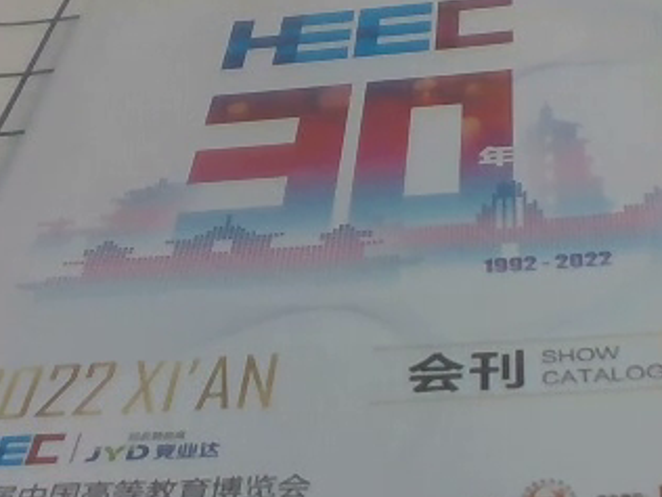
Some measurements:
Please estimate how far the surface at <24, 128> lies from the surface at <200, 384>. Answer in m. 0.176 m or so.
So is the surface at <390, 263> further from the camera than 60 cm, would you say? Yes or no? no
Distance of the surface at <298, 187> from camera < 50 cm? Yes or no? yes
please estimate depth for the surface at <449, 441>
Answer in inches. Its depth is about 11.8 in.
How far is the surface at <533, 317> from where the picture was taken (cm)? 32.9 cm, roughly.
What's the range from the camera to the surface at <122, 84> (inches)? That's 18.3 in.
